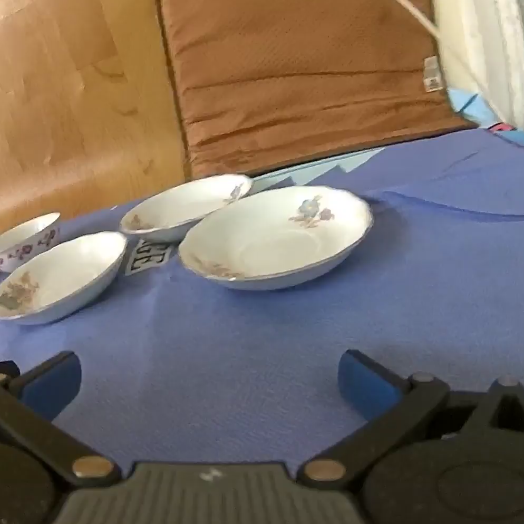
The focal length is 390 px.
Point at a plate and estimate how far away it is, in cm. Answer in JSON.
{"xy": [276, 238], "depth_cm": 25.9}
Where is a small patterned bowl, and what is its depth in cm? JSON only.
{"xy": [36, 235], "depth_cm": 33.8}
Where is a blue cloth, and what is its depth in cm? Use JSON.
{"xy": [489, 266], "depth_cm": 16.7}
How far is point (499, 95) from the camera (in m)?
0.434
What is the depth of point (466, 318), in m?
0.148
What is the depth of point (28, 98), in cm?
48.8
